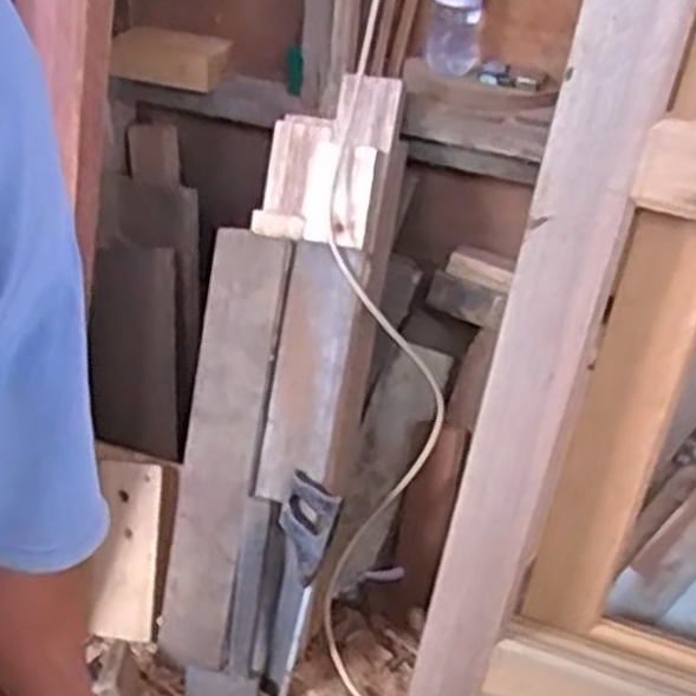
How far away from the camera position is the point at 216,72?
151.1cm

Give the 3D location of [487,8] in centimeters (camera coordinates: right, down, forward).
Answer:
(20.6, -50.1, 142.5)

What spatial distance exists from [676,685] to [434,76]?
923mm

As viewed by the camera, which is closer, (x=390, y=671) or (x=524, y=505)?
(x=524, y=505)

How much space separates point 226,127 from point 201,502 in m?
0.598

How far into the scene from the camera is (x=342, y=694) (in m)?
1.368

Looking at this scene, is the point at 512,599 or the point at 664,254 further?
the point at 512,599

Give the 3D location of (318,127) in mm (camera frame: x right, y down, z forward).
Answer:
(-43, -320, 1387)

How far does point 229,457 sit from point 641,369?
1.962 ft

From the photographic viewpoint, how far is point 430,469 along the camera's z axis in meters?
1.569

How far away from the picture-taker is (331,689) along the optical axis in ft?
4.520

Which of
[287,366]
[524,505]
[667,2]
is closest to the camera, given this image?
[667,2]

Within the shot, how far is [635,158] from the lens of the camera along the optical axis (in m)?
0.969

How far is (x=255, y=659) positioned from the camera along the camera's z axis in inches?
53.69

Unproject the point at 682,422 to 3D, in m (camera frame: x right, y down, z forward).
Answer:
(0.537, 0.120, 1.516)

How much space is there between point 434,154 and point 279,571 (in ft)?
2.140

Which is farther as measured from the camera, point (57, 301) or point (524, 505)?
point (524, 505)

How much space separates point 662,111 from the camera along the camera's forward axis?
0.952m

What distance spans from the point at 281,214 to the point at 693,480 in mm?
748

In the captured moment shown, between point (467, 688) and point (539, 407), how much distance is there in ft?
1.403

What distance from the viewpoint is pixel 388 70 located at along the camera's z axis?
4.761 feet

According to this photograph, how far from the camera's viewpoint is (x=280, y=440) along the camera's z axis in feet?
4.481

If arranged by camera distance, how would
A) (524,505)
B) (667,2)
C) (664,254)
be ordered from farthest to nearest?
(524,505) → (664,254) → (667,2)
